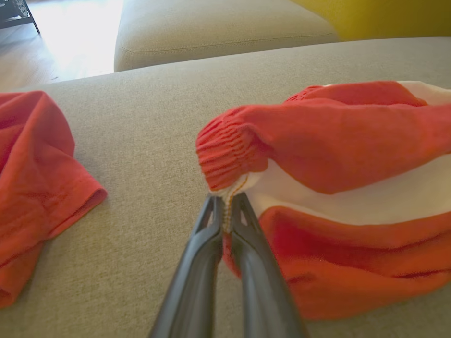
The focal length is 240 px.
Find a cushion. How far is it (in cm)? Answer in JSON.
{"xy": [179, 26], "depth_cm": 52.3}
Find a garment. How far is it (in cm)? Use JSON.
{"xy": [380, 166], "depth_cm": 11.3}
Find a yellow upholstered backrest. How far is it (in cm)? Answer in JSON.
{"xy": [370, 15], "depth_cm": 55.4}
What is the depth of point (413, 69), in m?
0.289
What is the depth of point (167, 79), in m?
0.288
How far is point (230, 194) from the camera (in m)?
0.095
